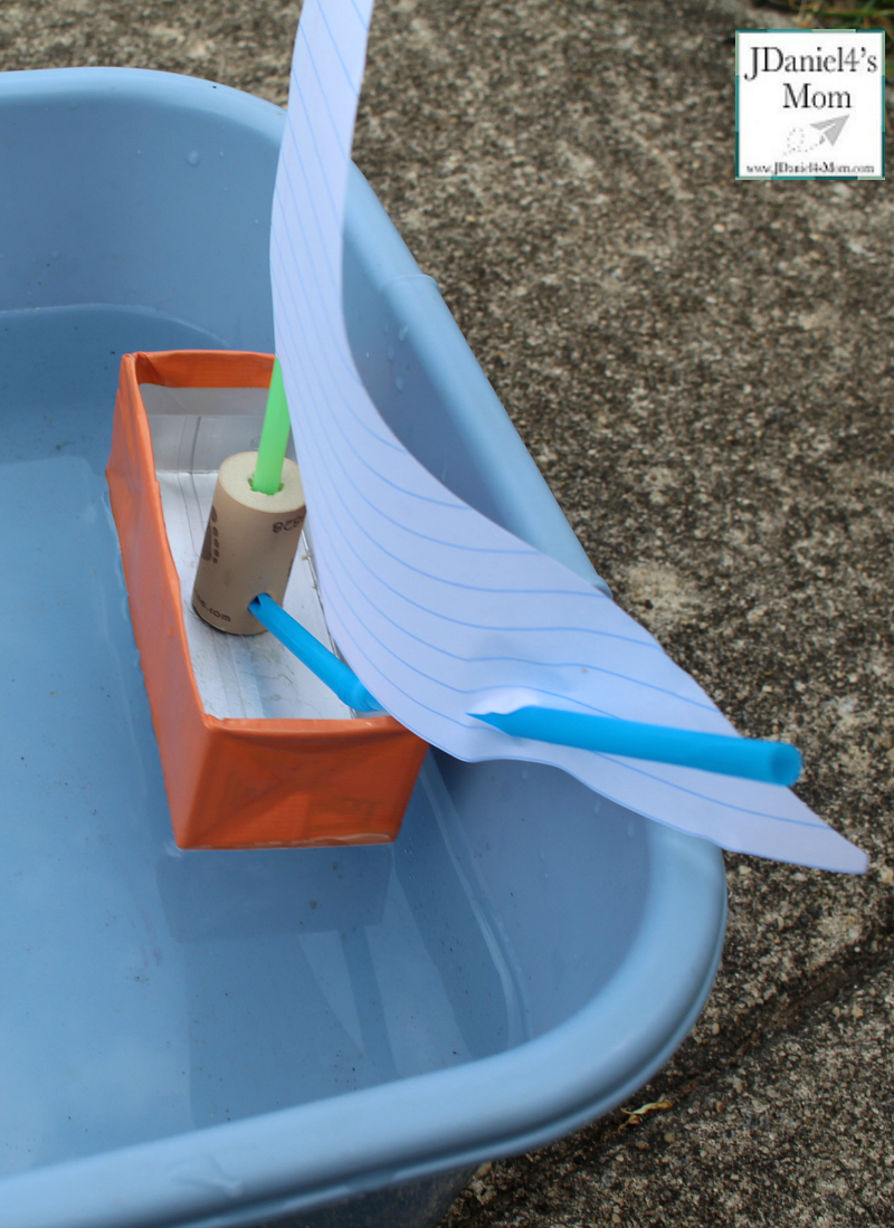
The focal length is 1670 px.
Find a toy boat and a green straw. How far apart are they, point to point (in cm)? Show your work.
Toy boat: at (216, 679), depth ≈ 43.9 cm
Green straw: at (273, 437), depth ≈ 40.7 cm
Offset across the image ≈ 6.3 cm
Depth offset = 43.9 - 40.7 = 3.2 cm
Total distance = √(offset across the image² + depth offset²) = √(6.3² + 3.2²) = 7.1 cm
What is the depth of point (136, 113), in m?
0.511
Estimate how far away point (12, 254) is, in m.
0.526
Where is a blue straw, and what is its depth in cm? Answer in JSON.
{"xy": [558, 721], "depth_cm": 33.6}
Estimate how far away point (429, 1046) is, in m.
0.428
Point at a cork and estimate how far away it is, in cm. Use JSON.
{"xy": [247, 544], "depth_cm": 42.0}
